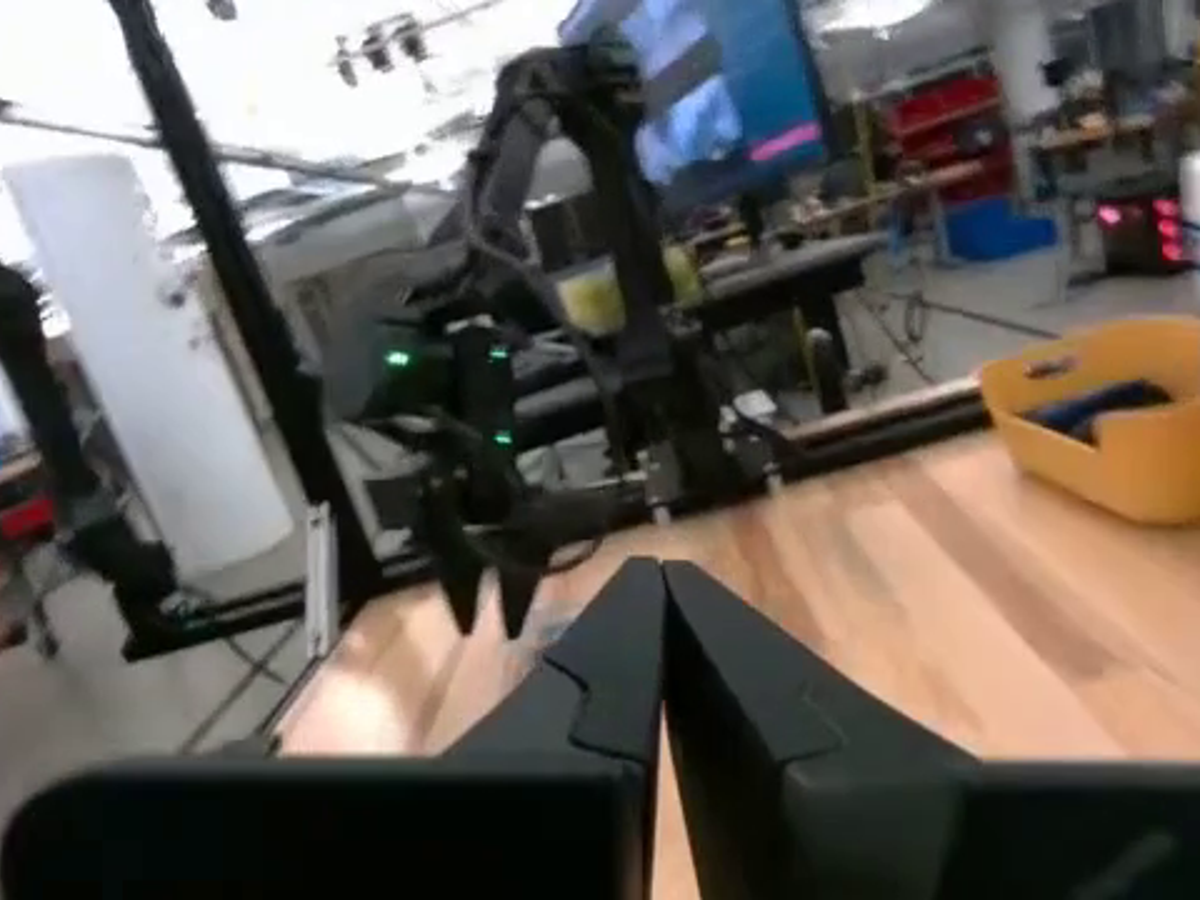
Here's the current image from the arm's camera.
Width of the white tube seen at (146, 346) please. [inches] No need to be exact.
Somewhere near 23 inches.
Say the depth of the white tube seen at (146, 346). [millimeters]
Roughly 3883 millimeters from the viewpoint.
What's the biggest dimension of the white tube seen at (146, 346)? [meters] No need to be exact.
I'd say 2.07 meters.
